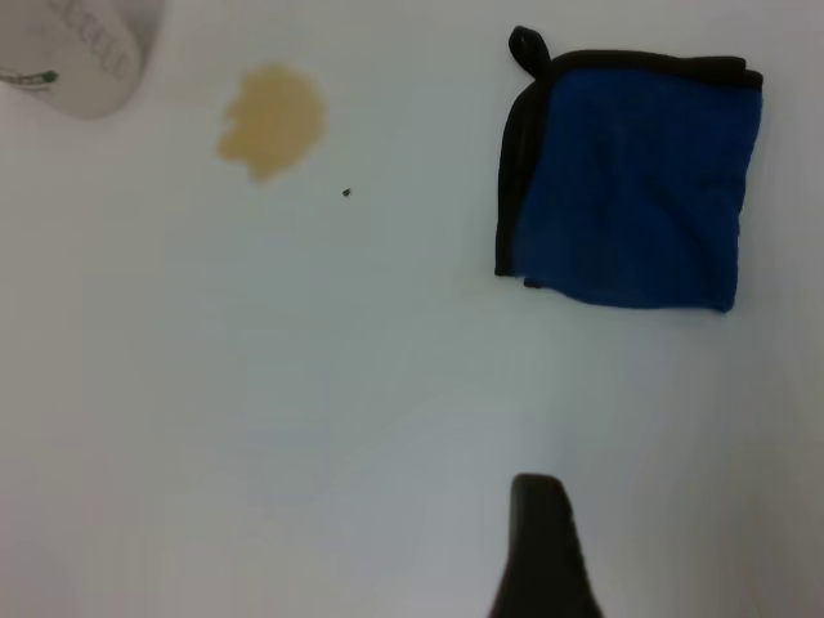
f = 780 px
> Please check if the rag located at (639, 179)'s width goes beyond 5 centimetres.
yes
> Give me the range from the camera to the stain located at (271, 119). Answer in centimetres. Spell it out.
forty centimetres
